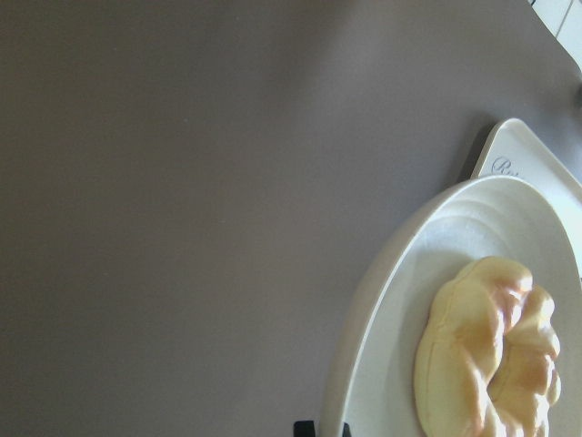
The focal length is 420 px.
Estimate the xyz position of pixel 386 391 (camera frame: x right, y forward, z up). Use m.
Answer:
(0.041, 0.184, -0.074)

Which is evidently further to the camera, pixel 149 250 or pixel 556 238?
pixel 149 250

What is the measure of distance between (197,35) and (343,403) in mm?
246

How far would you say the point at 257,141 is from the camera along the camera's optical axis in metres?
0.308

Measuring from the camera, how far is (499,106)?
1.428ft

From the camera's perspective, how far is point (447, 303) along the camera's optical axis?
0.198 metres

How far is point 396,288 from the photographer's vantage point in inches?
7.41

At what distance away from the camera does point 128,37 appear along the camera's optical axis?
10.23 inches

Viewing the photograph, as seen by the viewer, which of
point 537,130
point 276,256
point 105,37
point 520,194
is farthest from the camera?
point 537,130

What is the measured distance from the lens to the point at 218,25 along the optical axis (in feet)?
0.941

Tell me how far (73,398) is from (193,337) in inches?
3.17

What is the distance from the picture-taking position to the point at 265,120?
0.310 m

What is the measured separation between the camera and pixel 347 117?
13.59 inches

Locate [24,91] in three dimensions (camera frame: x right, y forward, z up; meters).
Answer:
(-0.150, 0.236, 0.072)

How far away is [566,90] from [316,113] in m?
0.347

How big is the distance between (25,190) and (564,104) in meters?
0.545

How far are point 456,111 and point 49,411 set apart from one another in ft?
1.326

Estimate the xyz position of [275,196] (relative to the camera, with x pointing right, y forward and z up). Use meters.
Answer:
(-0.012, 0.320, 0.019)

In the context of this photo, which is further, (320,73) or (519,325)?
(320,73)

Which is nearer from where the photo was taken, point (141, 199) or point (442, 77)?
point (141, 199)

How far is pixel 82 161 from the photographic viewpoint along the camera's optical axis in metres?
0.253

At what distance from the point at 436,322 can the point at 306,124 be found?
0.186 m

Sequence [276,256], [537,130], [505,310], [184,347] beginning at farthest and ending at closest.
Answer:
[537,130]
[276,256]
[184,347]
[505,310]
